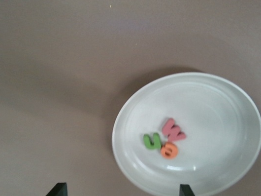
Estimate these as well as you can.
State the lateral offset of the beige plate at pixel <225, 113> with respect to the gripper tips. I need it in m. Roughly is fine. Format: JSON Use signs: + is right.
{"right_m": 0.13}
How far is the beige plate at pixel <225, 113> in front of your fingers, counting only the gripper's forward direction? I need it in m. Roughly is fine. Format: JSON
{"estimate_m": 0.10}
